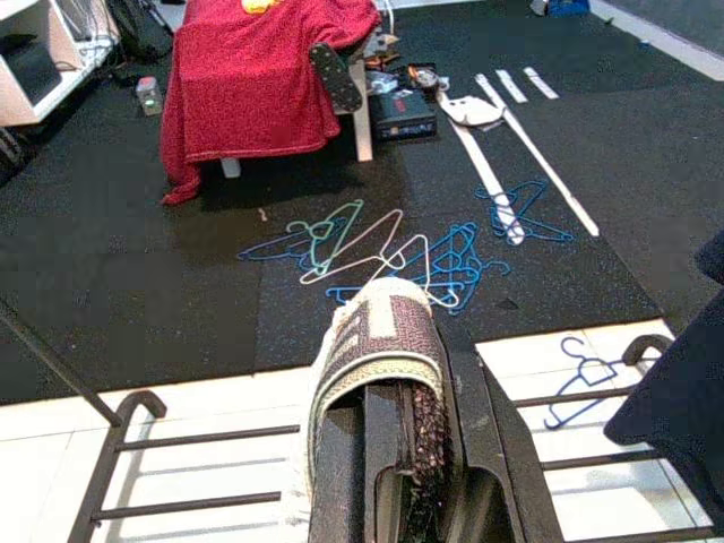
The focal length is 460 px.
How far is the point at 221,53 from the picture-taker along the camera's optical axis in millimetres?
1164

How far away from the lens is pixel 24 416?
92.6cm

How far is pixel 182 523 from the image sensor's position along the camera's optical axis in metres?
0.755

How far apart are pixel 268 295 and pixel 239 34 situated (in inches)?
26.55

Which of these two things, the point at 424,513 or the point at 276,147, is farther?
the point at 276,147

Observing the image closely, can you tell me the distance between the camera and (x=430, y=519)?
2.67 inches

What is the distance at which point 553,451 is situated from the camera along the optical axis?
2.592 feet

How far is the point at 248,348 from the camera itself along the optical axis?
3.280 feet

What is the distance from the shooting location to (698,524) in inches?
27.54

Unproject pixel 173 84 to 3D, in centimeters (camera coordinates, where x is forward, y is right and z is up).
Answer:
(122.2, -50.1, 48.9)

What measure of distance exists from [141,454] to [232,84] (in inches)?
33.77

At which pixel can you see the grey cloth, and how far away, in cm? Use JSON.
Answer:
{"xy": [380, 352], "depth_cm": 7.6}

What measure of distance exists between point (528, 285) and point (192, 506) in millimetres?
808

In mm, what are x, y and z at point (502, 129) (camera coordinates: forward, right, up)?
(1598, 488, 481)

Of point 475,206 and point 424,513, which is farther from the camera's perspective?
point 475,206

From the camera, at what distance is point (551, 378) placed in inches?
35.35

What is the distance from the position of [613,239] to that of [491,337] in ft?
1.545

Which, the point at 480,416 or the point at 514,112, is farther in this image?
the point at 514,112
